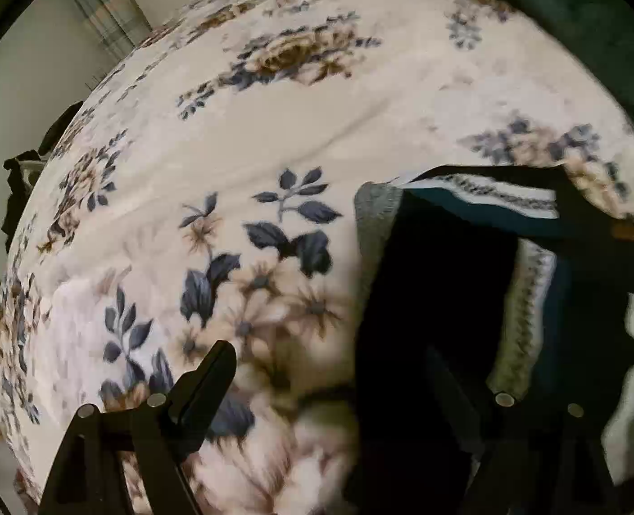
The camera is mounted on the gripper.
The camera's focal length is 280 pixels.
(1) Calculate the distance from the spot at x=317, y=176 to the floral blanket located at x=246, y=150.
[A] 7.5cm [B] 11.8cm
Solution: A
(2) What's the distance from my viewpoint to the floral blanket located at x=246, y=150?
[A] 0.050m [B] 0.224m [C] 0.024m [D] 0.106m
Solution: B
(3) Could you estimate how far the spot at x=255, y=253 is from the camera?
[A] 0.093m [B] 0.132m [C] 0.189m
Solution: C
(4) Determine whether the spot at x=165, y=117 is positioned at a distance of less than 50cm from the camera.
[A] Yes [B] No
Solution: A
